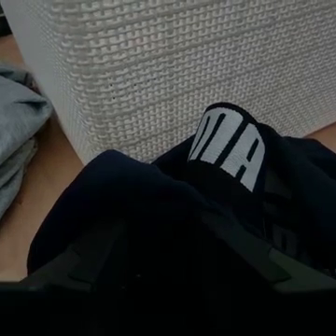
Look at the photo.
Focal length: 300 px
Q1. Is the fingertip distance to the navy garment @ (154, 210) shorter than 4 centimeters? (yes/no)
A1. yes

